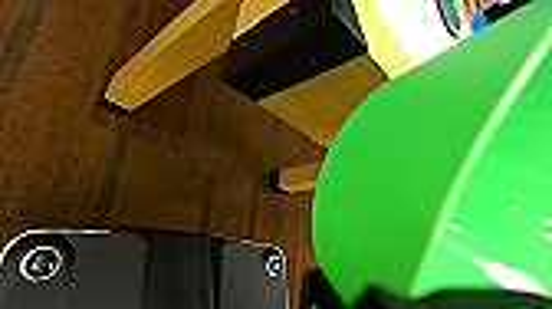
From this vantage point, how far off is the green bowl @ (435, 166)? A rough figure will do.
It's about 8 cm away.
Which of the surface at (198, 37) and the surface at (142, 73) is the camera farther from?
the surface at (142, 73)
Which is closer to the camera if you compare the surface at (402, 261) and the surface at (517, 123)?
The surface at (402, 261) is closer to the camera.
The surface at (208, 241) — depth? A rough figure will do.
Close to 77 cm.
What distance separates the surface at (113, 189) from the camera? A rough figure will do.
That's 85 cm.
